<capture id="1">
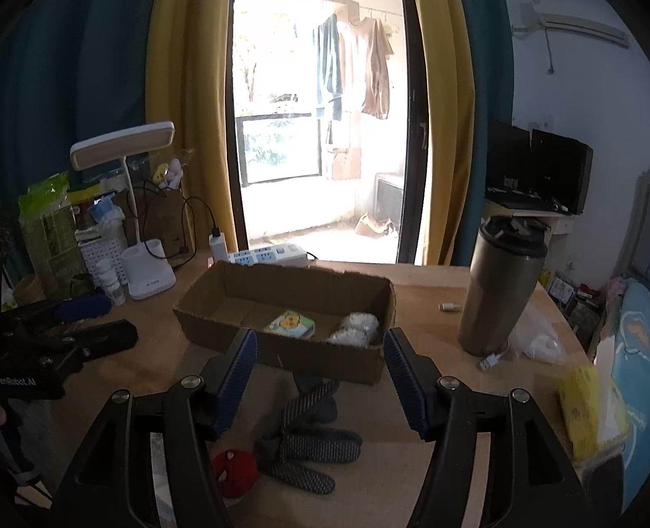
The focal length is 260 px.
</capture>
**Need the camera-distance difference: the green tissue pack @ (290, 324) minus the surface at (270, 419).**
About 0.084 metres.

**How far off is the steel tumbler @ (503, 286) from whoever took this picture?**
About 0.222 metres.

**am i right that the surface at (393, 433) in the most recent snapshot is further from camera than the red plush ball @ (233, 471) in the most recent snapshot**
Yes.

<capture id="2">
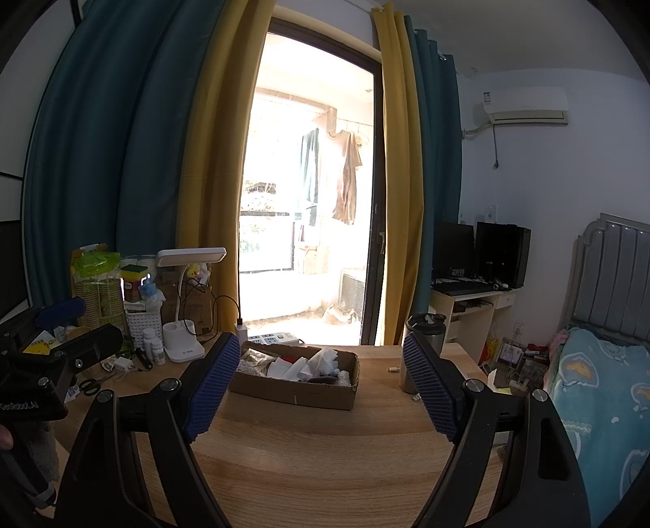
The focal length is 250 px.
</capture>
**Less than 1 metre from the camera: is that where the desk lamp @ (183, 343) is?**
Yes.

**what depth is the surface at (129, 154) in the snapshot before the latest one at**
About 0.257 metres.

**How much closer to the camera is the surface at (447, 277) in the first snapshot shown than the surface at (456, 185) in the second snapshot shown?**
1.078 metres.

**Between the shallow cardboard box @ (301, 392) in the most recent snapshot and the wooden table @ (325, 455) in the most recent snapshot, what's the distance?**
About 0.134 metres.

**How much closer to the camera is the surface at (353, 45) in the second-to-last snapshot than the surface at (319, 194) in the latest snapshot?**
0.627 metres.

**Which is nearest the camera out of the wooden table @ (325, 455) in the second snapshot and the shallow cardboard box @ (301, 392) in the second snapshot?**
The wooden table.

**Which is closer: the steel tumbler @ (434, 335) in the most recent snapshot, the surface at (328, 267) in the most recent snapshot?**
The steel tumbler @ (434, 335) in the most recent snapshot.

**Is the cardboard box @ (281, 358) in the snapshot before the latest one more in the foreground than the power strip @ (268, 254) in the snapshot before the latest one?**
Yes.

